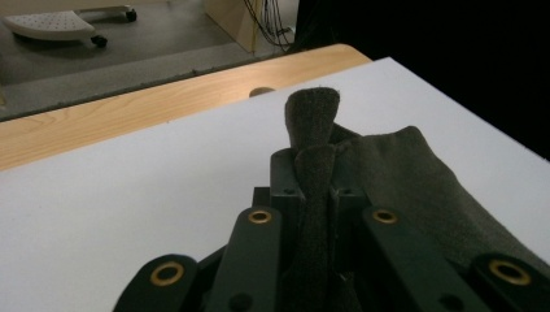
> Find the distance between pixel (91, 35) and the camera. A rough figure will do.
approx. 139 centimetres
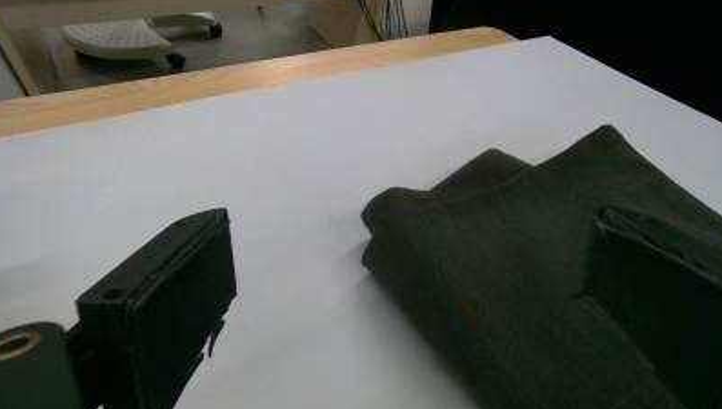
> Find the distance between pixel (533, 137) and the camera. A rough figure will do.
approx. 35 centimetres
